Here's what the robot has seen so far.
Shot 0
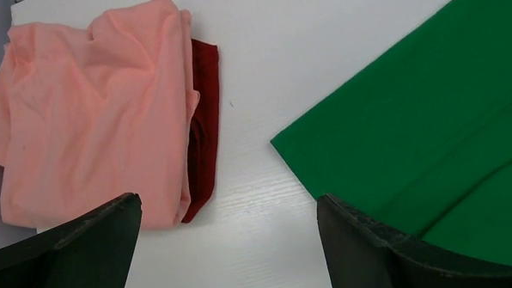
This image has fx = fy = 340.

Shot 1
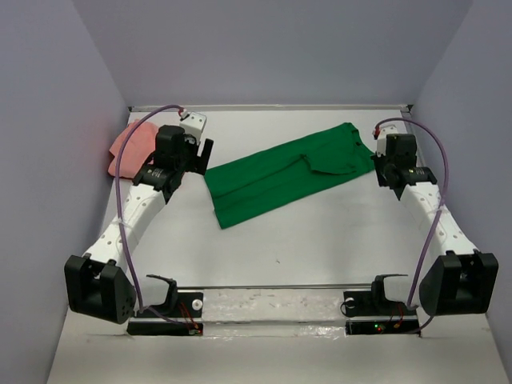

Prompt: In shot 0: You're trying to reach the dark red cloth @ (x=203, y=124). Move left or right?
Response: left

